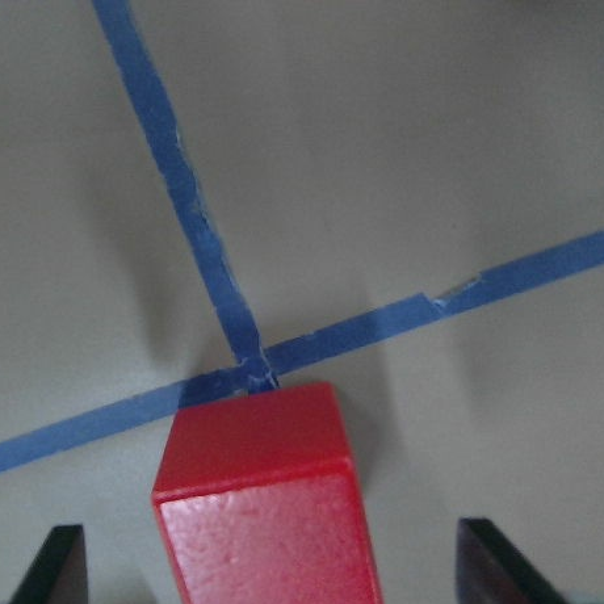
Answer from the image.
In the wrist camera image, what side-to-side and up-down translation aligns the tool tip with the red block at 259,499, in centimetres?
0.3 cm to the left and 1.5 cm up.
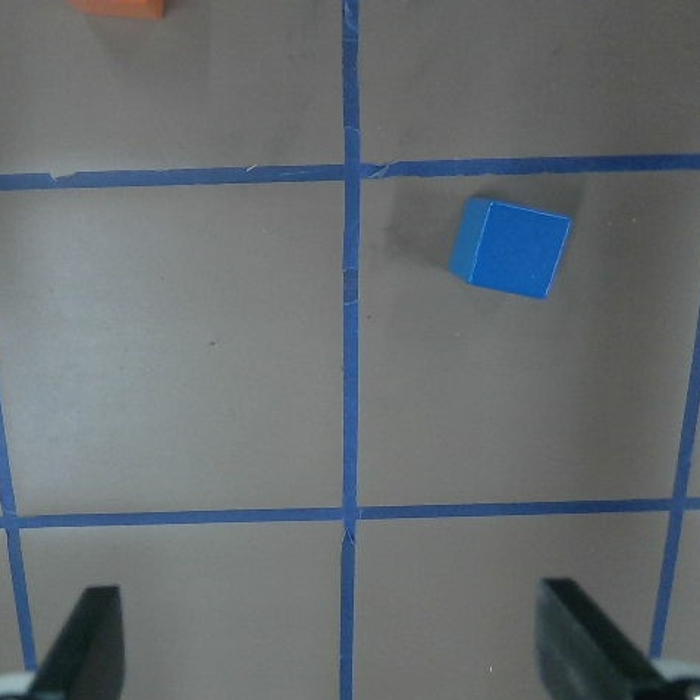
In the wrist camera image, what side-to-side and up-down translation aligns the tool tip with the blue block at 508,250, in centimetres?
12.2 cm to the right and 9.0 cm up.
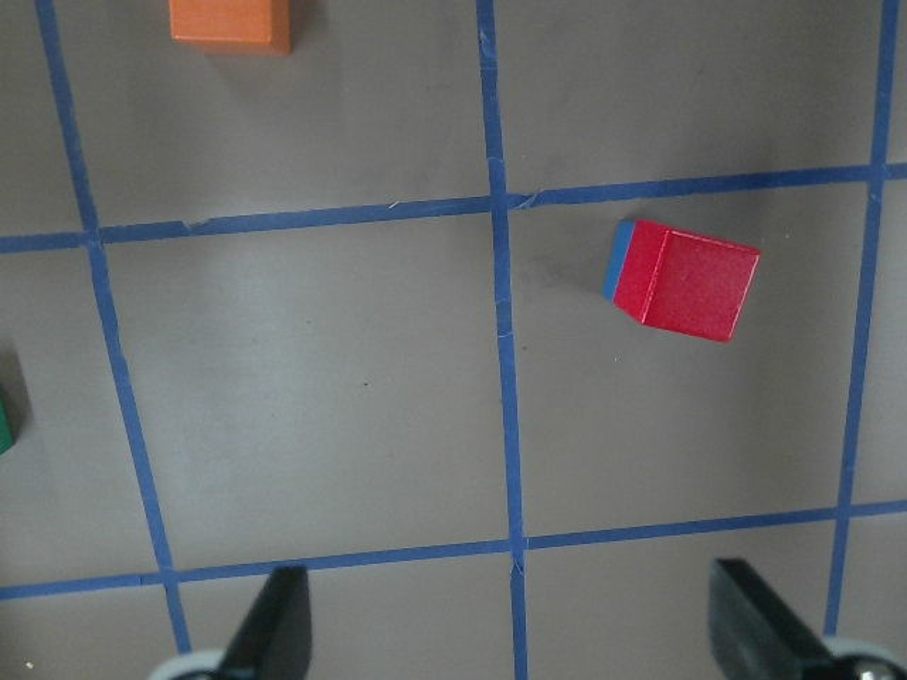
In the wrist camera image, what side-to-side and up-down translation aligns the tool tip with the red block at 682,279, in centimetres?
9.9 cm to the right and 6.9 cm up.
